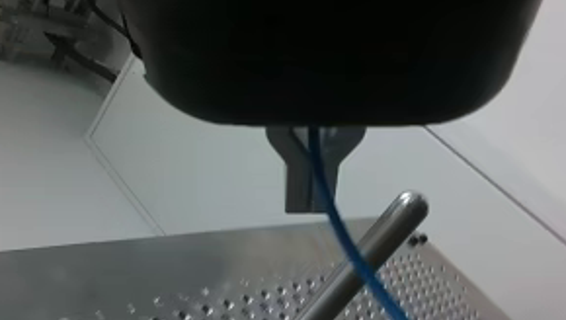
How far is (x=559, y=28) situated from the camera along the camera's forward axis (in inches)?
49.87

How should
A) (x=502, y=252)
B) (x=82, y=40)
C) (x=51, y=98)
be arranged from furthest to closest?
(x=82, y=40)
(x=51, y=98)
(x=502, y=252)

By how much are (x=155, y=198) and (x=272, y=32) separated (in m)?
1.552

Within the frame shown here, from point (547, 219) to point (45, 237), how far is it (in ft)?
3.410

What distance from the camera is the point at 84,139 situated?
1.761 meters

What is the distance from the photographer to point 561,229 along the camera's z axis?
104.8 cm

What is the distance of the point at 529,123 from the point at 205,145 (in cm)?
75.2

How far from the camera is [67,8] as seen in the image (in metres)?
1.937

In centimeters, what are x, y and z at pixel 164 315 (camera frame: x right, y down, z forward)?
(-6.5, 8.5, 32.3)

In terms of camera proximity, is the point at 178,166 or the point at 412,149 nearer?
the point at 412,149

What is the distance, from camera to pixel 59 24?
1895 millimetres

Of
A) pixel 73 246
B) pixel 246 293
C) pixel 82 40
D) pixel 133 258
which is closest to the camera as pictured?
pixel 73 246

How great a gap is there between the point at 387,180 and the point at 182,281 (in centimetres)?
89.7

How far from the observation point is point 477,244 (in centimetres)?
110.5

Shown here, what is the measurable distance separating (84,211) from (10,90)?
0.525 m

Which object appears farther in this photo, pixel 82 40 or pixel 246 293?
pixel 82 40

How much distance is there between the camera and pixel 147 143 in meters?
1.615

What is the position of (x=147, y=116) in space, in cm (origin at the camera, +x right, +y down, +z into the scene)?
(-37.3, -12.1, 162.0)

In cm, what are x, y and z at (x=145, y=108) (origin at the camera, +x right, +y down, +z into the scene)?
(-37.9, -14.2, 162.5)

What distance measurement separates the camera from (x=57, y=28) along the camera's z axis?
6.227 feet

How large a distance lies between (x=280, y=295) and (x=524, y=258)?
0.783 m

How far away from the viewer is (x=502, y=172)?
1165 millimetres

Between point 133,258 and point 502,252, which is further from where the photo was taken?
point 502,252
